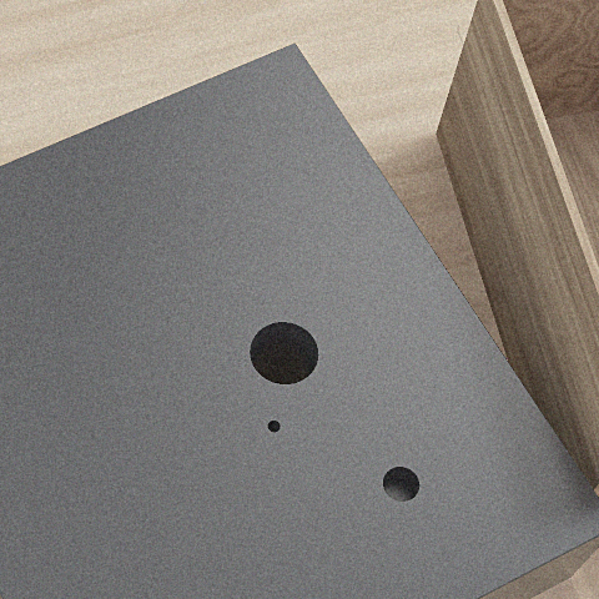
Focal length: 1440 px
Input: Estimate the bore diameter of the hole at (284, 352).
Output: 2.4 centimeters
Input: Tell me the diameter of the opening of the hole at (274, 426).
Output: 0.4 centimeters
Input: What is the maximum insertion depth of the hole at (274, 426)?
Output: 0.6 centimeters
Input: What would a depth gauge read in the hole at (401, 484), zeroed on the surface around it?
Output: 1.1 centimeters
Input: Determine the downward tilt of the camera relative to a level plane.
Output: 63°
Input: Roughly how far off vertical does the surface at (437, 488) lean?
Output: 90°
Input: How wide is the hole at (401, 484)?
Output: 1.2 centimeters
